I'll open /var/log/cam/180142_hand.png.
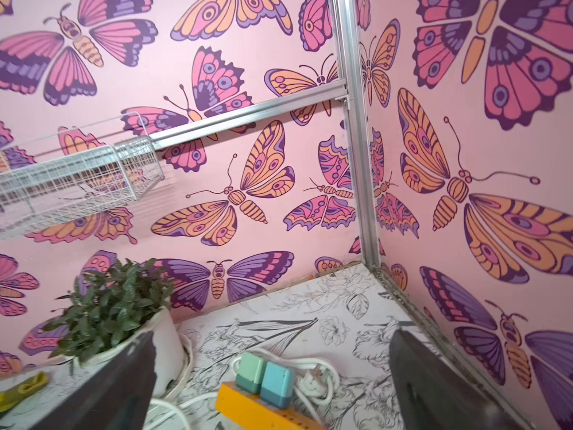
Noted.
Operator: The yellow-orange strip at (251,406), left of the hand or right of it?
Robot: left
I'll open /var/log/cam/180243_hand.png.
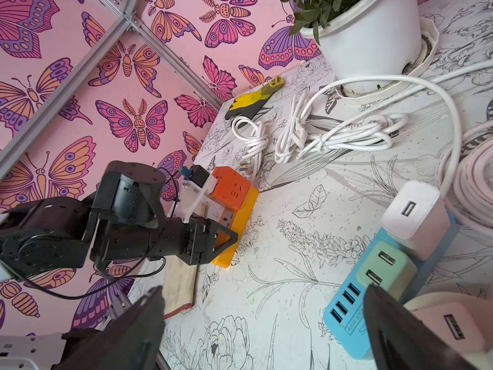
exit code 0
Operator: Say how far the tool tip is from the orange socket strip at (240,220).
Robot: 32.1 cm
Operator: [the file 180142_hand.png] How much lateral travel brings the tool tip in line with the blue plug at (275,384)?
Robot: right 0.3 cm
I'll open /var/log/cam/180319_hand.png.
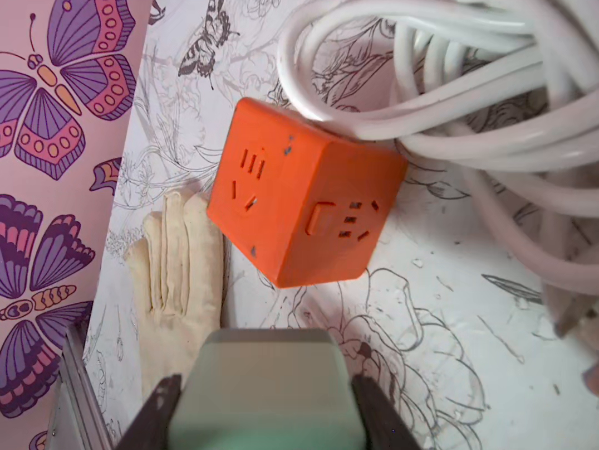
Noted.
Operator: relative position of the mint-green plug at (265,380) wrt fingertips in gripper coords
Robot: left 0.1 cm, then up 1.5 cm, then back 0.6 cm
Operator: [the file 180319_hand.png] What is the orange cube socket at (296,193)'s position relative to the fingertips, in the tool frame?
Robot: right 1.0 cm, then up 2.3 cm, then forward 6.2 cm
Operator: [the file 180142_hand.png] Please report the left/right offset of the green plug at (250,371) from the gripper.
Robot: left 3.7 cm
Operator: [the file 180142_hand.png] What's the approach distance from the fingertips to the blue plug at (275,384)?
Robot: 15.2 cm
